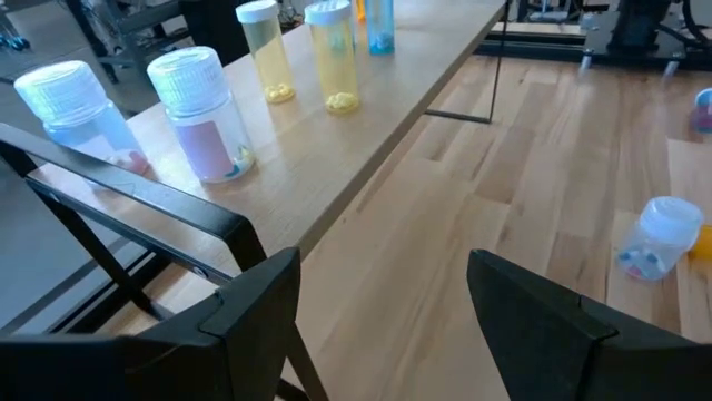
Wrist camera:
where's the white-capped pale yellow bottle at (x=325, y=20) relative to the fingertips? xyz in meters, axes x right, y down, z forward (-0.029, -0.121, 0.091)
